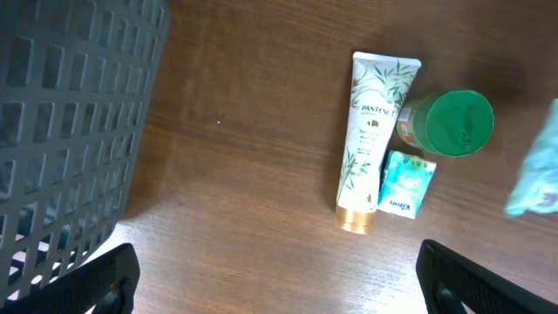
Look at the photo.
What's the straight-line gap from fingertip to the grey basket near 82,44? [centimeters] Around 20.4 centimeters to the grey basket.
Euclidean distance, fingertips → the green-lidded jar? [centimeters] I estimate 25.0 centimeters.
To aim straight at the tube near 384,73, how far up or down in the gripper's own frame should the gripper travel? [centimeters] 1.6 centimeters up in the tool frame.
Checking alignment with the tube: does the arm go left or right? The answer is right.
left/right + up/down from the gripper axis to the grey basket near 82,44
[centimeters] Move 13.8 centimeters left and 5.7 centimeters up.
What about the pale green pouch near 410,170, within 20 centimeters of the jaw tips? No.
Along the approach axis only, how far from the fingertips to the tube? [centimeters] The tube: 26.5 centimeters.
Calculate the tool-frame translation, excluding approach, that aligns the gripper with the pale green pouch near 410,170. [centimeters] Go 15.5 centimeters right and 8.9 centimeters down.
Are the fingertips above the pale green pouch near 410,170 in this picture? No.
